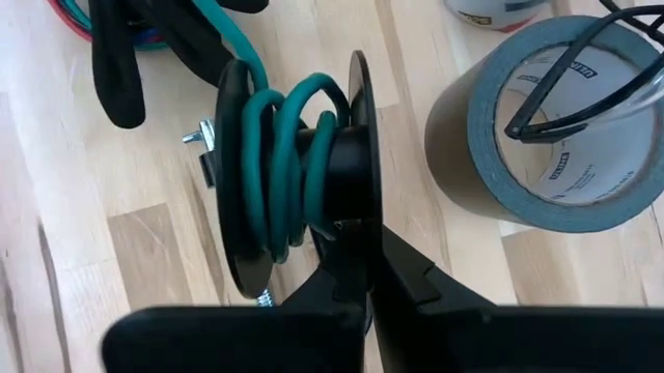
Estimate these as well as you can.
[request] Which is closer to where the photo was taken from, point (438, 275) or point (286, 78)?
[reply] Point (438, 275).
[request] Could you estimate how far point (25, 332) is from the camera? Give it in mm.
[reply] 233 mm.
[request] Which sits in front relative to the camera, point (343, 298) or point (426, 236)?
[reply] Point (343, 298).
